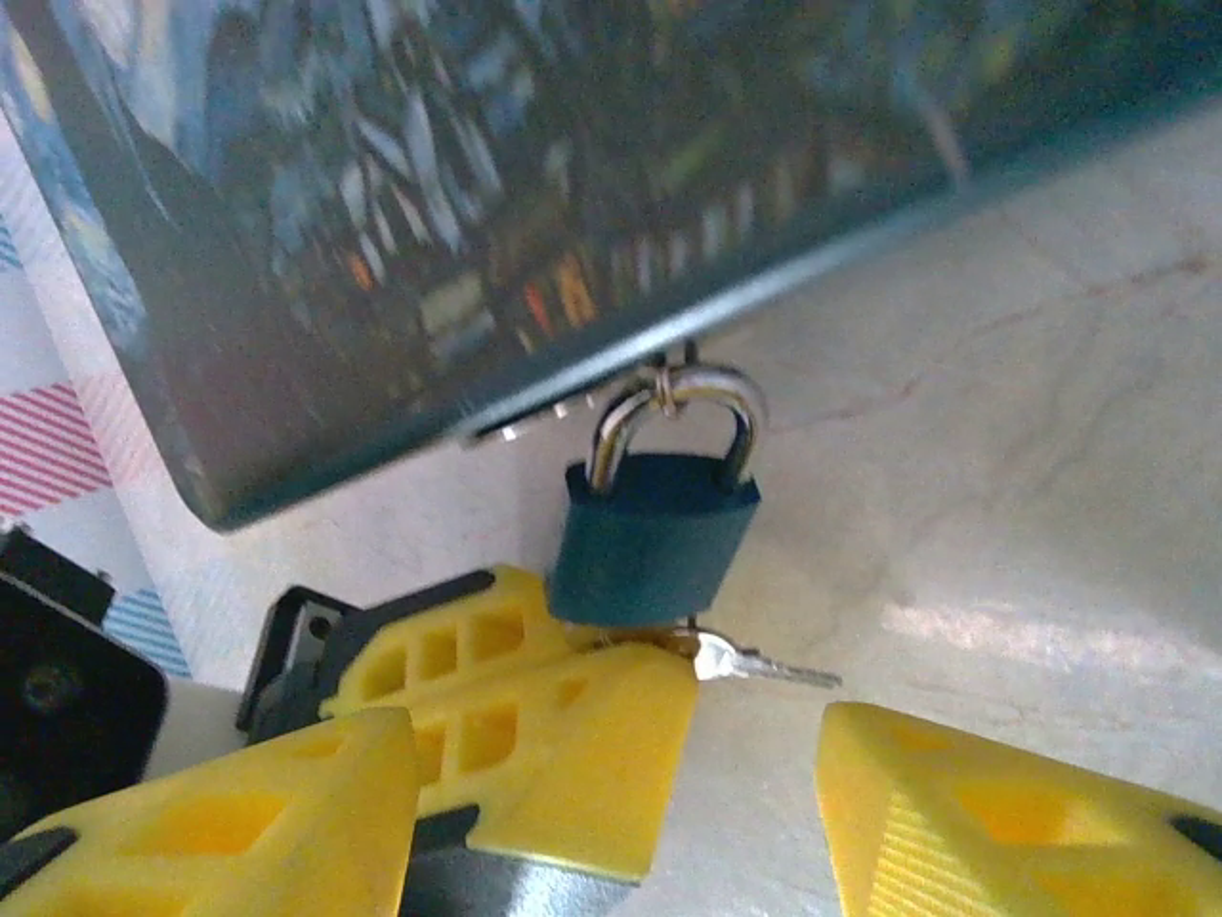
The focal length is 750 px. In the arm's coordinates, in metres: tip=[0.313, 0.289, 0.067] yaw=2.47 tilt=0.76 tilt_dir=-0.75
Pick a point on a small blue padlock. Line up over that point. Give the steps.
Small blue padlock: at (653, 535)
Spot straight below the gripper: (833, 568)
Gap right in the picture ~ -0.004 m
Gap up in the picture ~ 0.023 m
Picture right, in the arm's axes = (cos(yaw), sin(yaw)) = (cos(2.47), sin(2.47)) = (-0.783, 0.622)
Picture up, in the arm's axes = (-sin(yaw), cos(yaw)) = (-0.622, -0.783)
Move = gap right * picture right + gap up * picture up = -0.004 * (-0.783, 0.622) + 0.023 * (-0.622, -0.783) = (-0.011, -0.020) m
New position = tip + move = (0.313, 0.289) + (-0.011, -0.020) = (0.302, 0.269) m
Length of the move = sqrt((-0.011)**2 + (-0.020)**2) = 0.023 m
Already lined up (within 0.02 m)? 0.023 >= 0.02, so no
